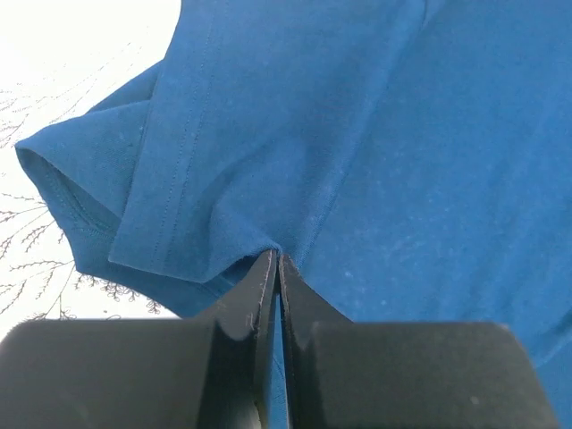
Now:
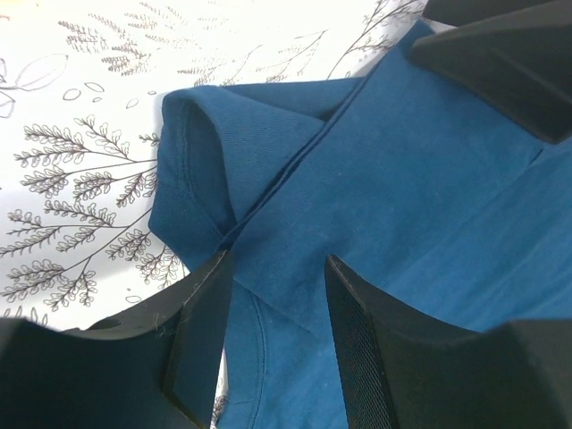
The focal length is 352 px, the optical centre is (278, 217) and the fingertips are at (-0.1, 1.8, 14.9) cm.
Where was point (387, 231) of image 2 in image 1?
[300, 152]
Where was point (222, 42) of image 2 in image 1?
[69, 84]
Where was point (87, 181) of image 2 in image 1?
[27, 236]
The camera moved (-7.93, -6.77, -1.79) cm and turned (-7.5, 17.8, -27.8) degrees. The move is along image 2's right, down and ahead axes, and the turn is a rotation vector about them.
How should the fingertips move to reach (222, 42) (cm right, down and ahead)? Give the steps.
In image 1: (69, 84)
Lens distortion: small
Corrected for the turn = (69, 84) rotated by (7.5, -17.8, 27.8) degrees = (0, -161)
Parallax in x = 0 - 222 = -222 px
Pixels from centre = 0 - 278 = -278 px
Depth = (focal length * move right - pixels from centre * move ahead) / parallax = (352 * (-7.93) - (-278) * (-1.79)) / (-222) = (-2791.36 - 497.62) / (-222) = -3288.98 / (-222) = 14.8 cm
Right of the camera = (x - centre x) * depth / focal length = (222 - 278) * 14.8 / 352 = -2.4 cm
Down from the camera = (y - centre y) * depth / focal length = (42 - 217) * 14.8 / 352 = -7.4 cm
From the fingertips = (right, down, depth) - fingertips = (-2.4, -7.4, 14.8) - (-0.1, 1.8, 14.9) = (-2.3, -9.2, -0.1) cm
Is that point where the fingertips would close? no
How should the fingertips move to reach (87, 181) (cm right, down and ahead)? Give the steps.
In image 1: (27, 236)
Lens distortion: small
Corrected for the turn = (27, 236) rotated by (7.5, -17.8, 27.8) degrees = (-157, -10)
Parallax in x = -157 - 87 = -244 px
Pixels from centre = -157 - 278 = -435 px
Depth = (focal length * move right - pixels from centre * move ahead) / parallax = (352 * (-7.93) - (-435) * (-1.79)) / (-244) = (-2791.36 - 778.65) / (-244) = -3570.01 / (-244) = 14.6 cm
Right of the camera = (x - centre x) * depth / focal length = (87 - 278) * 14.6 / 352 = -7.9 cm
Down from the camera = (y - centre y) * depth / focal length = (181 - 217) * 14.6 / 352 = -1.5 cm
From the fingertips = (right, down, depth) - fingertips = (-7.9, -1.5, 14.6) - (-0.1, 1.8, 14.9) = (-7.8, -3.3, -0.3) cm
Is that point where the fingertips would close? no
